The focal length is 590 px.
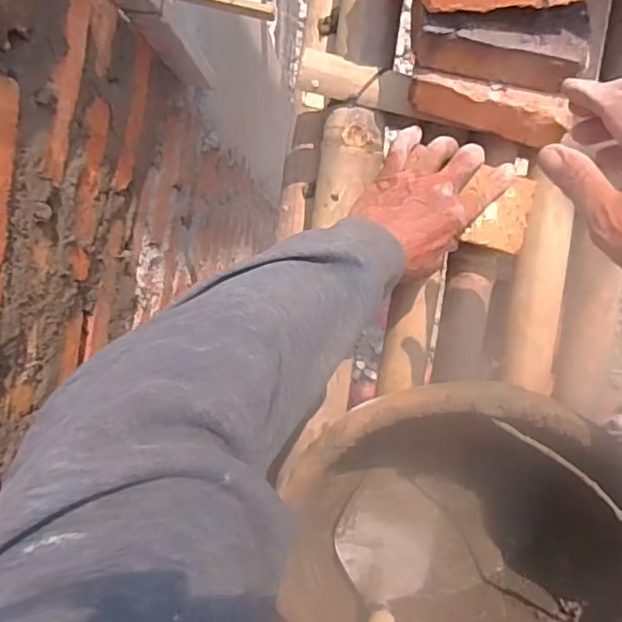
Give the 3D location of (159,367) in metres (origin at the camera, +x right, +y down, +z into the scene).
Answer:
(-0.061, 0.024, 0.258)

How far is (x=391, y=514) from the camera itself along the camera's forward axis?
1.739 feet

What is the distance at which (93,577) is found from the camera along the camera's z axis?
18.6 centimetres

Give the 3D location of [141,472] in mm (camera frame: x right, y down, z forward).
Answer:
(-57, 56, 214)

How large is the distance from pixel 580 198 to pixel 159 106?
455 millimetres

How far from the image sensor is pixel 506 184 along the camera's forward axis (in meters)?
0.52

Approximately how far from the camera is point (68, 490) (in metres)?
0.20

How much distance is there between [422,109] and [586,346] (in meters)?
0.29

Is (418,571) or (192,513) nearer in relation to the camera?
(192,513)

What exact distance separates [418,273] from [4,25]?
321 mm

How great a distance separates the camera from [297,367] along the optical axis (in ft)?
1.08

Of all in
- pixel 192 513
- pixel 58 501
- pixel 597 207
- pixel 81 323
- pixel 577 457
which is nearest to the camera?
pixel 58 501

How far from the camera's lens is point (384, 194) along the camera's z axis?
1.641ft

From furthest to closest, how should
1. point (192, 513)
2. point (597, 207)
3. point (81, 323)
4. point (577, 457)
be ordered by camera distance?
point (81, 323), point (577, 457), point (597, 207), point (192, 513)

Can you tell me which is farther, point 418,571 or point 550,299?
point 550,299

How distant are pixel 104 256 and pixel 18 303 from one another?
136 millimetres

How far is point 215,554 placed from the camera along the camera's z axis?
21.7 cm

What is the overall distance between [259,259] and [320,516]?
0.836 feet

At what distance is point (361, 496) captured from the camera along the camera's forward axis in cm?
53.5

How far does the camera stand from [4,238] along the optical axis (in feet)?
1.35

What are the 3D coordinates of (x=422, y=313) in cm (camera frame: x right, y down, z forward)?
(11.4, 0.3, 58.3)

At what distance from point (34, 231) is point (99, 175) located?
9.9cm

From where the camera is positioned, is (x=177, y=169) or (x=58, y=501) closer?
(x=58, y=501)
